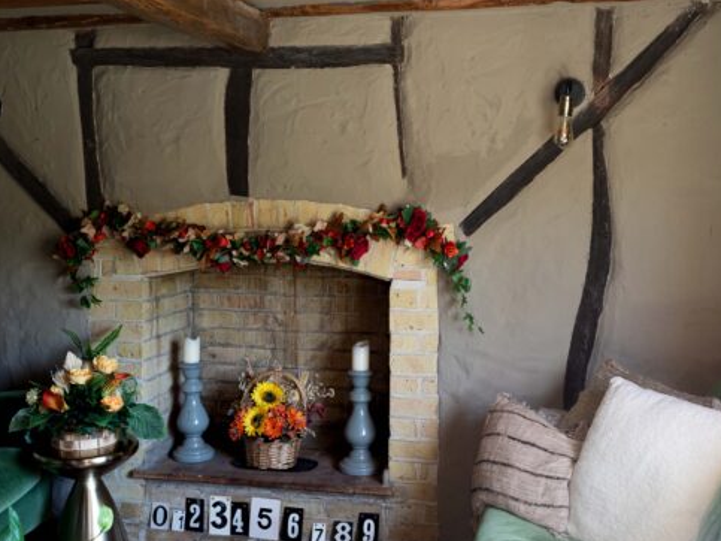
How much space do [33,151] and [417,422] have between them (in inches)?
78.5

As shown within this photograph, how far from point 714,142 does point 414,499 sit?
1774mm

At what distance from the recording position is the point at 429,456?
323 cm

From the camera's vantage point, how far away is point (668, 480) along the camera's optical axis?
2.20m

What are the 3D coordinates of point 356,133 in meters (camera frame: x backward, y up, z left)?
(-3.19, 0.54, 0.02)

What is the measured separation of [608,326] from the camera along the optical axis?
304cm

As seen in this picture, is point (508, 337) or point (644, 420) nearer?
point (644, 420)

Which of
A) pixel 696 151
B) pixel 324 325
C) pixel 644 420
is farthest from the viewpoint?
pixel 324 325

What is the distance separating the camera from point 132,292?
3455 mm

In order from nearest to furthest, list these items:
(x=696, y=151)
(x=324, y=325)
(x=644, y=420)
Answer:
1. (x=644, y=420)
2. (x=696, y=151)
3. (x=324, y=325)

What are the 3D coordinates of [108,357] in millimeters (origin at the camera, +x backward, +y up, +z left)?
(-3256, -350, 1010)

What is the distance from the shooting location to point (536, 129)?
3.03 metres

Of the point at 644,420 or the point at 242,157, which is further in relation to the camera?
the point at 242,157

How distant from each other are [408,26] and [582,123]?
760mm

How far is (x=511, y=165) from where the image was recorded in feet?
10.0

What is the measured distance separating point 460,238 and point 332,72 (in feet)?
2.71

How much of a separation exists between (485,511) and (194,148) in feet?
6.00

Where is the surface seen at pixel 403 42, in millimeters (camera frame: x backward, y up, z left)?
(-3117, 876, -167)

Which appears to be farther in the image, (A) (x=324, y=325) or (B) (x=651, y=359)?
(A) (x=324, y=325)

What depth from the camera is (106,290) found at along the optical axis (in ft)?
11.4

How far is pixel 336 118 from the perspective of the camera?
10.5 feet

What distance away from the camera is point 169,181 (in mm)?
3369

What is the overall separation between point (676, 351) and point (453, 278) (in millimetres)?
867
